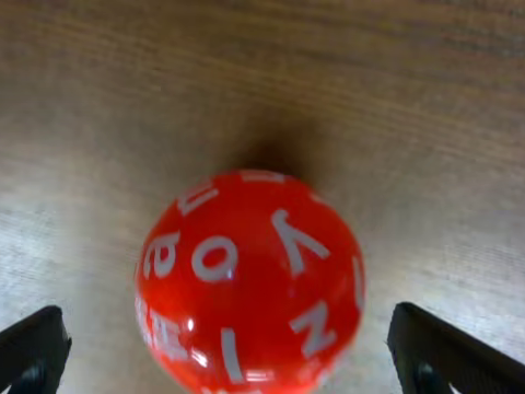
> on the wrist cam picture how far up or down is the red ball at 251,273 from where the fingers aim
Around 0.8 inches up, I think.
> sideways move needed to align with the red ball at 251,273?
From here, 0.2 inches to the right.
